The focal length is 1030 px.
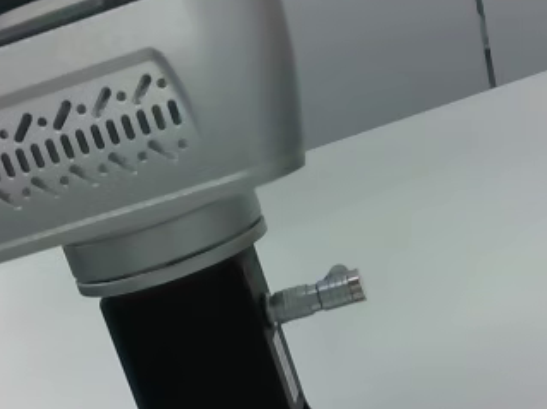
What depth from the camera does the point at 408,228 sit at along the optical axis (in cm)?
57.4

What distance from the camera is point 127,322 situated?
26.0cm

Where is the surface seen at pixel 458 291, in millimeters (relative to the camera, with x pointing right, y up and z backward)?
(91, -43, -511)

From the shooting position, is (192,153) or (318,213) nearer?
(192,153)

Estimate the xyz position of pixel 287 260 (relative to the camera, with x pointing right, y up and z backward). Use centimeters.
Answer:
(0.8, -3.2, -57.8)

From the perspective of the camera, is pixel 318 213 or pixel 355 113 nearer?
pixel 318 213

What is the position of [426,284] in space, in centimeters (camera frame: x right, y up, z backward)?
(7.7, -4.1, -52.2)

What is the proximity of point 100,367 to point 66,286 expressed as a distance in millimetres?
96

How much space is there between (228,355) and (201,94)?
0.074 m

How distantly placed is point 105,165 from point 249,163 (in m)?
0.032

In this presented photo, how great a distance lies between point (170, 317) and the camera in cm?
25.9

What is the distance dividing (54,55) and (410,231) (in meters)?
0.371

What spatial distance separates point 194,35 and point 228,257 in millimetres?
59

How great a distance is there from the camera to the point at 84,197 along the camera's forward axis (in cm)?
23.2

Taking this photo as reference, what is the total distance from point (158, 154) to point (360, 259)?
1.119ft

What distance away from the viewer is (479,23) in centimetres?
75.9

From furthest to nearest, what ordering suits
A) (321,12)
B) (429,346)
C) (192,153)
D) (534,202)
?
(321,12), (534,202), (429,346), (192,153)

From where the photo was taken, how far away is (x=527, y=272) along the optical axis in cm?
50.8

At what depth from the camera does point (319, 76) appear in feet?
2.519

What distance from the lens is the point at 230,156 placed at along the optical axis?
9.07 inches

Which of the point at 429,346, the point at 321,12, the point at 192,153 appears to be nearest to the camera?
the point at 192,153

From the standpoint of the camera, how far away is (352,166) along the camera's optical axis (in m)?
0.654
